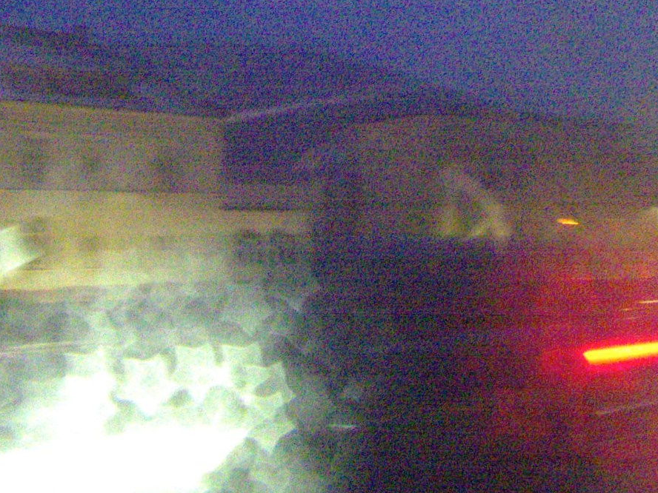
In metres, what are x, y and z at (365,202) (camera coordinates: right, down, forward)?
(2.64, -3.26, 56.39)

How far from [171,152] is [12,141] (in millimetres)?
8442

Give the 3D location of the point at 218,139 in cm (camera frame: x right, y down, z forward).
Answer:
(-610, -570, 3995)

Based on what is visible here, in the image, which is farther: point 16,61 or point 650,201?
point 650,201

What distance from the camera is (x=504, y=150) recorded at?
5488cm

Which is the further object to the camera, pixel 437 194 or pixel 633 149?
pixel 633 149

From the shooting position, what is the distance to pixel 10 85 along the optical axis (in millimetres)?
33336

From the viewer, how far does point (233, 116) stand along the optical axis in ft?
130

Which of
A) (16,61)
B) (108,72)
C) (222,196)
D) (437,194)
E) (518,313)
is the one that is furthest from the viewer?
(437,194)

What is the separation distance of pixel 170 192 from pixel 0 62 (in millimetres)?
10726

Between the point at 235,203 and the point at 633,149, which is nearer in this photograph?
the point at 235,203

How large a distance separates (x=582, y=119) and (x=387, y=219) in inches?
751

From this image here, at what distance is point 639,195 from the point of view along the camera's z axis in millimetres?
64621

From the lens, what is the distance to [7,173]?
110 feet

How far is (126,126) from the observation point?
36779 mm

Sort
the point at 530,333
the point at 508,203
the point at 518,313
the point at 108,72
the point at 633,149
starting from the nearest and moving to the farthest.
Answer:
1. the point at 530,333
2. the point at 518,313
3. the point at 108,72
4. the point at 508,203
5. the point at 633,149

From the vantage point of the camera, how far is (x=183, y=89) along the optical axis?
39.8 meters

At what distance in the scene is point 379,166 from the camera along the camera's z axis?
55.2 metres

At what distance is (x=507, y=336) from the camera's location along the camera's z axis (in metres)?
3.32

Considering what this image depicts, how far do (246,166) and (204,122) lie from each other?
23.1 metres

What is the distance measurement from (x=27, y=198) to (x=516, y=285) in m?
34.0

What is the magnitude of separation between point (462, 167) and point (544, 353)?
5026cm

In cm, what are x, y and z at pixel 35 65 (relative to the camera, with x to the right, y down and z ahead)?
(-1448, -862, 3425)
